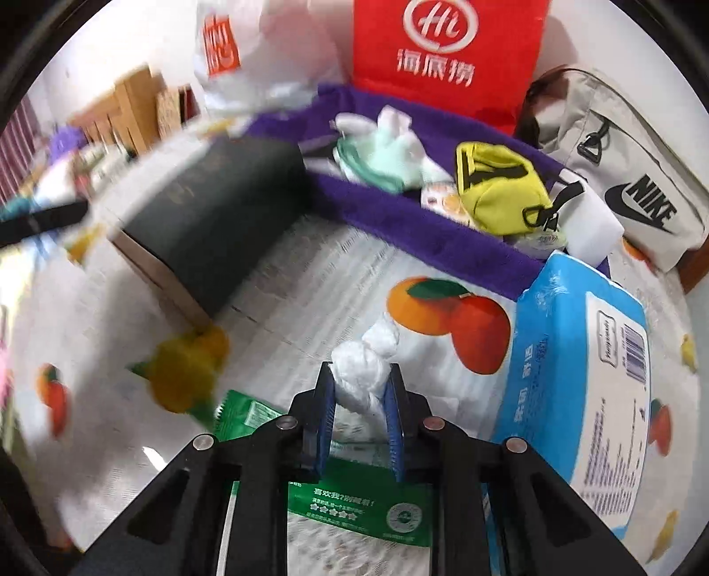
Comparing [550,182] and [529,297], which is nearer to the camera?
[529,297]

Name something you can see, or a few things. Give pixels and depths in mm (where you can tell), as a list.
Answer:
- blue tissue pack [576, 399]: 80 mm
- purple cloth [399, 212]: 163 mm
- grey bag [621, 177]
- green packet [355, 501]: 106 mm
- yellow pouch [496, 195]: 154 mm

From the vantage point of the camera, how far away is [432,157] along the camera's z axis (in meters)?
0.251

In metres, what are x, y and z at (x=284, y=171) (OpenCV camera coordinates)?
(-0.046, -0.079, 0.148)

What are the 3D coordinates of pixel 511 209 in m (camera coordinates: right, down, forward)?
(0.101, -0.061, 0.154)

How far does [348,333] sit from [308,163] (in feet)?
0.398

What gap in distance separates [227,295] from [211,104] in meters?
0.410

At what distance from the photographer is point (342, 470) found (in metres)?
0.115

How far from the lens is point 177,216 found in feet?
0.380

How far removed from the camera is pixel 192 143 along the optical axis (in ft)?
0.916

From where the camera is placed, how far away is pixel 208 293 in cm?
13.3

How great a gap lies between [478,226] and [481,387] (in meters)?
0.106

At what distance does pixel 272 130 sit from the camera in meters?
0.213

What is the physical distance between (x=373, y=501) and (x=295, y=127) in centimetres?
30.7

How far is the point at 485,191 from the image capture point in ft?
0.511

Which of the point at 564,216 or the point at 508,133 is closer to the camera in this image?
the point at 564,216

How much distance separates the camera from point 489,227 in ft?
0.547
